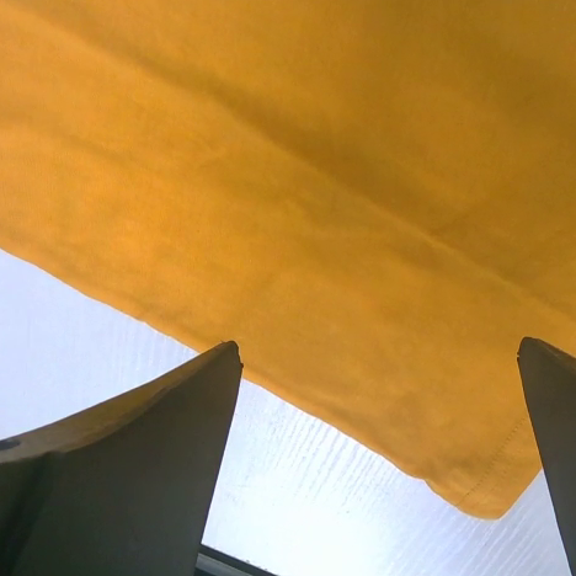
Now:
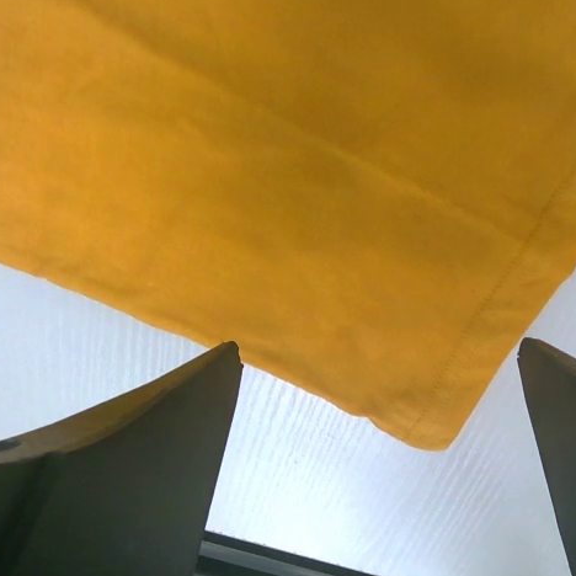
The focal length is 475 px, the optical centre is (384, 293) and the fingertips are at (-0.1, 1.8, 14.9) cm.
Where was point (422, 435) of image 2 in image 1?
[476, 503]
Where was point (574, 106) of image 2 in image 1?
out of view
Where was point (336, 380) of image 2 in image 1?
[398, 442]
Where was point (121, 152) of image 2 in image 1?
[229, 220]
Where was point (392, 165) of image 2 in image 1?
[476, 253]
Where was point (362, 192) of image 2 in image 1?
[445, 275]
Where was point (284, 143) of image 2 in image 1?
[378, 226]
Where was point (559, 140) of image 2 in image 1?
out of view
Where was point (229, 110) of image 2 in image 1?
[332, 194]
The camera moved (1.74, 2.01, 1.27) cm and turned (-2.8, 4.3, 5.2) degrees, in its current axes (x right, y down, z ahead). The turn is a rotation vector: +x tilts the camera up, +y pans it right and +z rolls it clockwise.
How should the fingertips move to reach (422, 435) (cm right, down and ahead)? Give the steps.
In image 1: (476, 503)
Lens distortion: small
Without the rotation = (476, 503) rotated by (2.8, -4.3, -5.2) degrees = (455, 466)
Shift in x = 455 - 422 = 33 px
Pixels from centre = 455 - 384 = 71 px
Depth = (focal length * move right - pixels from centre * move ahead) / shift = (475 * 1.74 - 71 * 1.27) / 33 = (826.5 - 90.17) / 33 = 736.33 / 33 = 22.3 cm
Right of the camera = (x - centre x) * depth / focal length = (422 - 384) * 22.3 / 475 = 1.8 cm
Down from the camera = (y - centre y) * depth / focal length = (435 - 293) * 22.3 / 475 = 6.7 cm
Offset = (right, down, depth) - fingertips = (1.8, 6.7, 22.3) - (-0.1, 1.8, 14.9) = (1.9, 4.9, 7.4) cm
Between the fingers? no
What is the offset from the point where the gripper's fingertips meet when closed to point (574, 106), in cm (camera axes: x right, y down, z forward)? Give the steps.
In image 1: out of view, so can't triangulate
Depth by eye: about 16.5 cm
Right of the camera = (x - centre x) * depth / focal length = (574 - 384) * 16.5 / 475 = 6.6 cm
Down from the camera = (y - centre y) * depth / focal length = (106 - 293) * 16.5 / 475 = -6.5 cm
Offset = (right, down, depth) - fingertips = (6.6, -6.5, 16.5) - (-0.1, 1.8, 14.9) = (6.7, -8.3, 1.6) cm
Between the fingers? no
